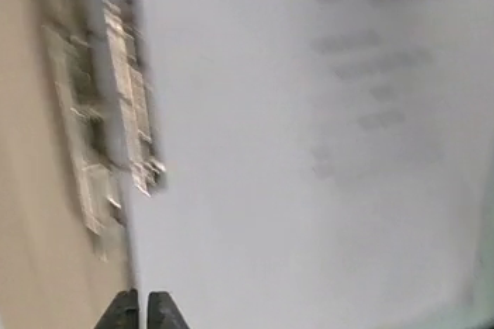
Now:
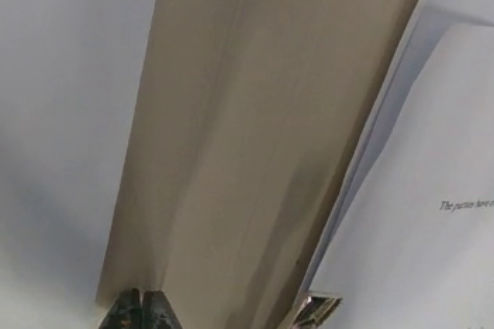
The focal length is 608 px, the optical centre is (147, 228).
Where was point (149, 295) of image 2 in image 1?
on the gripper
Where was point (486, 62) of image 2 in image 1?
out of view
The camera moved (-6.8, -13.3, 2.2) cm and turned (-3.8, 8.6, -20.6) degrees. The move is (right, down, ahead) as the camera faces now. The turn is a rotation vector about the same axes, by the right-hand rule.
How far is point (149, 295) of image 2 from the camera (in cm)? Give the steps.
Match in image 1: it moves with the camera, so can't triangulate
Depth by eye ≈ 13.9 cm
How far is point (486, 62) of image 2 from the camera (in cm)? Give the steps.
Match in image 1: out of view, so can't triangulate
Depth by eye ≈ 15.1 cm
